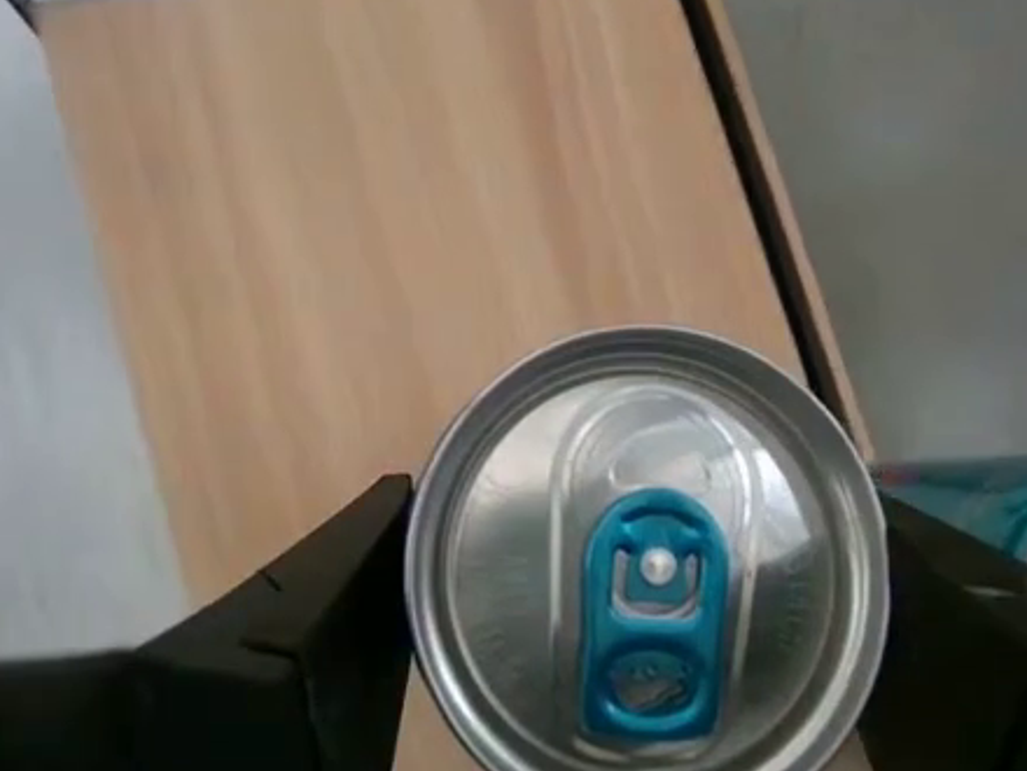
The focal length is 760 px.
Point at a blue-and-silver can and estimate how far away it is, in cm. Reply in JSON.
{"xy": [647, 566], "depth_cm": 8.2}
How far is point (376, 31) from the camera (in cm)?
23.6
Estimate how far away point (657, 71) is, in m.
0.248
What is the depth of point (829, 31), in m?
1.314
